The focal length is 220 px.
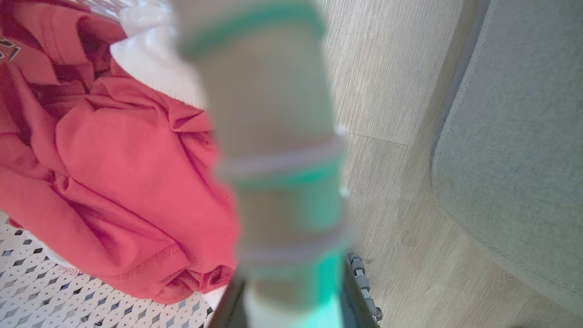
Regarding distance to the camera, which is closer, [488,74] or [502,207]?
[502,207]

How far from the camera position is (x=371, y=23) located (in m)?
0.371

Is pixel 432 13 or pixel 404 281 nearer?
pixel 432 13

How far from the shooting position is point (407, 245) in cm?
44.5

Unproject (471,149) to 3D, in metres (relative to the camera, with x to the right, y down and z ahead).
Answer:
(0.180, -0.014, 0.222)

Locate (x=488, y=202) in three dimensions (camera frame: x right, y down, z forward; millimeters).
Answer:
(173, 34, 194)

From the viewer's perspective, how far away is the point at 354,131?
409 mm

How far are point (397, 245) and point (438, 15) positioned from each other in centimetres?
41.6

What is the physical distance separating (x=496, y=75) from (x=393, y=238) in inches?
12.94

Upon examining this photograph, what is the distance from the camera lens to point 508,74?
0.205 metres

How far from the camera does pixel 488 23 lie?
249 mm

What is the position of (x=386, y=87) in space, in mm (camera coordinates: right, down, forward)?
(165, -132, 389)

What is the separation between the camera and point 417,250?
0.446m

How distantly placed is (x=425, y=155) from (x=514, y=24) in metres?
0.226

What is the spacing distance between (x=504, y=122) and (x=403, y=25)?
258mm

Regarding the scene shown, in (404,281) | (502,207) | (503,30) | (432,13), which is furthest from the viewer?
(404,281)

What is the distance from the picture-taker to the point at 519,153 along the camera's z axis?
0.174 metres

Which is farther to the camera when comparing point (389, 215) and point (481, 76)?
point (389, 215)

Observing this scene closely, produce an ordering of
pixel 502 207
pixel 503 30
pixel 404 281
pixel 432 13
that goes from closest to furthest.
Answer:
pixel 502 207 < pixel 503 30 < pixel 432 13 < pixel 404 281

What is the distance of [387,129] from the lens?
40.3 centimetres

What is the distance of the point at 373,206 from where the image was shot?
432mm

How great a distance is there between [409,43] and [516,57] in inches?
7.86

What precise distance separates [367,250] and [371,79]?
32.7 cm
